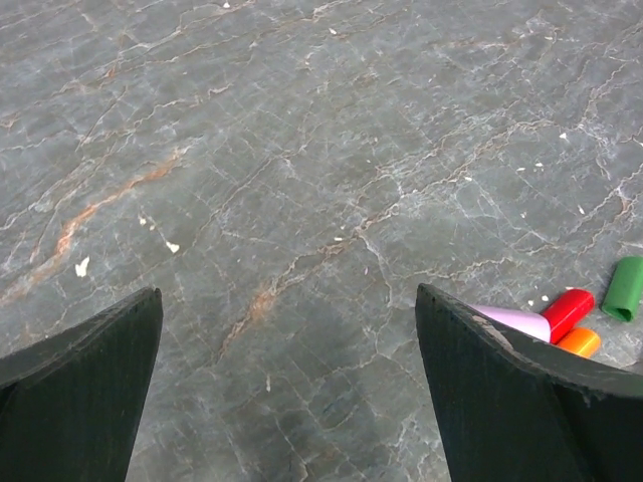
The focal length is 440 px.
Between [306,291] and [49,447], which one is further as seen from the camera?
[306,291]

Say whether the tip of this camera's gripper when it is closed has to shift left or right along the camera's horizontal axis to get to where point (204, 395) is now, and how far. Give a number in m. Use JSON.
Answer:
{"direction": "left", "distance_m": 0.041}

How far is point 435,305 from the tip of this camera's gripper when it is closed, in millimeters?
48

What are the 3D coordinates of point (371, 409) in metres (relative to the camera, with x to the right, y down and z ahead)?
(0.021, 0.073, 0.190)

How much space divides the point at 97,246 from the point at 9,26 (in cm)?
19.9

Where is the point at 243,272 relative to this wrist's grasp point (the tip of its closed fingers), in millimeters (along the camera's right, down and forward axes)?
(-28, -3, 67)

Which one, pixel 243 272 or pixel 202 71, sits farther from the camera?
pixel 202 71

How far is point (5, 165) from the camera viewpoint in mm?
241

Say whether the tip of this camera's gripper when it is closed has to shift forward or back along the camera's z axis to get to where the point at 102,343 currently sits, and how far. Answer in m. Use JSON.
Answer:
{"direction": "back", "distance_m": 0.050}

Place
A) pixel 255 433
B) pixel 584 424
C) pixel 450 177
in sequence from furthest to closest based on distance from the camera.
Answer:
pixel 450 177
pixel 255 433
pixel 584 424

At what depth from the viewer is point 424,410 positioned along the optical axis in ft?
0.623

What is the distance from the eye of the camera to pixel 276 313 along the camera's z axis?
20.7 cm

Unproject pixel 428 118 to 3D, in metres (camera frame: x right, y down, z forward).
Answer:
(0.062, -0.071, 0.258)

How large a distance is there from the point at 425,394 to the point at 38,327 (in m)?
0.185

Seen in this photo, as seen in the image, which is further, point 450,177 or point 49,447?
point 450,177

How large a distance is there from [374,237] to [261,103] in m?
0.109

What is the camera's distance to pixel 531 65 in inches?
10.87

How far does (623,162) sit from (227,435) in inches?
9.80

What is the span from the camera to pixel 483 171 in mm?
242

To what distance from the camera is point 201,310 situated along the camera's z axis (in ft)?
0.679

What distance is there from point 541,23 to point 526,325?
0.708ft

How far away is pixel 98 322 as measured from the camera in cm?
10.6

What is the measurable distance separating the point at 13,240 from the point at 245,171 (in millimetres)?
130

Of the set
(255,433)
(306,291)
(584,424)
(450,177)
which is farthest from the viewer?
(450,177)

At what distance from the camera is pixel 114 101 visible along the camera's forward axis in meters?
0.262

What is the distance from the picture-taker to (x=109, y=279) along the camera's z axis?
21.3 centimetres

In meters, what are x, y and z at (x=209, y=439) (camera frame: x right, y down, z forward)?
(-0.048, 0.085, 0.183)
